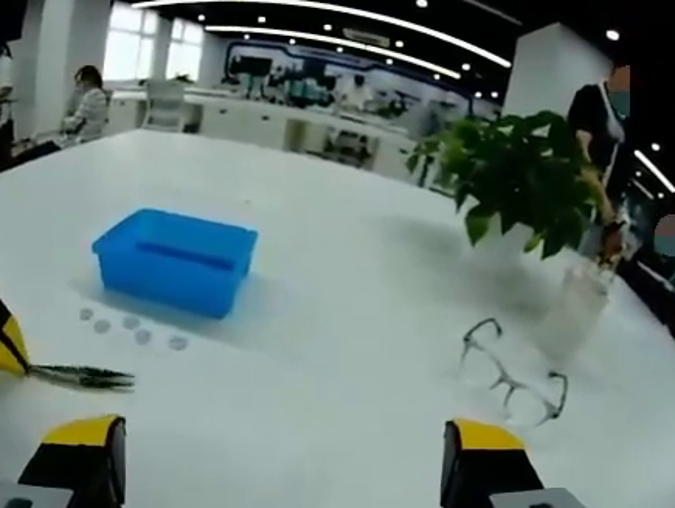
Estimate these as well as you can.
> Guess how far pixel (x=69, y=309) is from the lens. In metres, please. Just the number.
0.25
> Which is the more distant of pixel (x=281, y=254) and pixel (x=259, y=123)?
pixel (x=259, y=123)
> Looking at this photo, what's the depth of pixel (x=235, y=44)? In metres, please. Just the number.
4.93
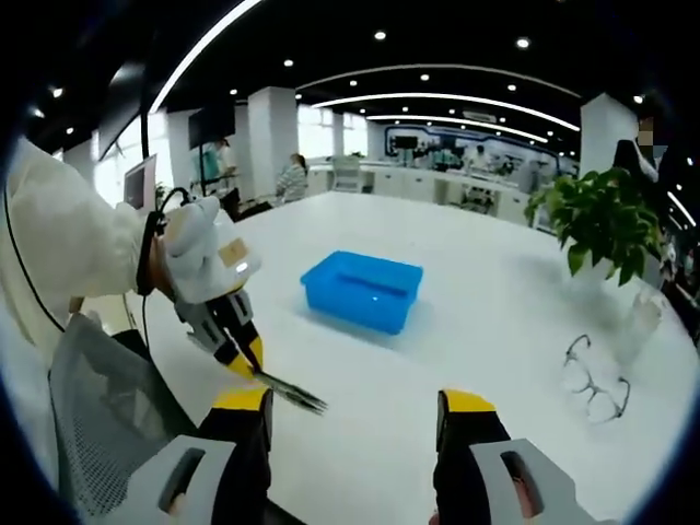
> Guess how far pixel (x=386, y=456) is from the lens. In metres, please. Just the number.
0.17
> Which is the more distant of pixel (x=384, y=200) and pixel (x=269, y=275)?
pixel (x=384, y=200)
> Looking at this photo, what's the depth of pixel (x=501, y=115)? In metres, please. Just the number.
3.46
